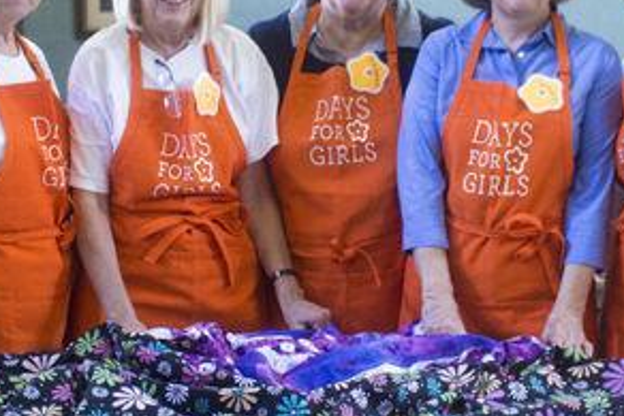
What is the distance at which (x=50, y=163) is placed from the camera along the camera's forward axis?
2.49 m

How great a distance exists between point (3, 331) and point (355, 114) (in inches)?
29.9

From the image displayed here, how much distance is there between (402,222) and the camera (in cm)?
264

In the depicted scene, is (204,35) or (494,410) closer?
(494,410)

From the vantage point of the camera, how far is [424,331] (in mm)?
2366

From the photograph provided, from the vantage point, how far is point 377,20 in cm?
274

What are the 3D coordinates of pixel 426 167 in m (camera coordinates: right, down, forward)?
(0.20, -0.07, 2.56)

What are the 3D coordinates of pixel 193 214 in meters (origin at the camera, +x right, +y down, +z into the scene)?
(-0.21, 0.01, 2.56)

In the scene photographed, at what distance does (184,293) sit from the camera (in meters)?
2.55

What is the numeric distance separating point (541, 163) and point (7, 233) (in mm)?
932

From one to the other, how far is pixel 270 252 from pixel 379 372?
2.69 feet

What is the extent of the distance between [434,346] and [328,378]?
0.19 m

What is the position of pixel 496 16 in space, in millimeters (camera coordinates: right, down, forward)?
(330, -343, 2574)

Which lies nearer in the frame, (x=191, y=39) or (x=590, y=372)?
(x=590, y=372)

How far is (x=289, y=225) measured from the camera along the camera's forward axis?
2.72 meters

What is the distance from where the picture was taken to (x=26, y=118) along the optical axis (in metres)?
2.46

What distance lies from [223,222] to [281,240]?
5.5 inches

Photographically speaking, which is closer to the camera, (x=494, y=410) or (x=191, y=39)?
(x=494, y=410)

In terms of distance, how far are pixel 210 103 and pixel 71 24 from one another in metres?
4.91

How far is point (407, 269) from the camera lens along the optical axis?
2605mm

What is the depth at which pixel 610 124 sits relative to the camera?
2557 mm
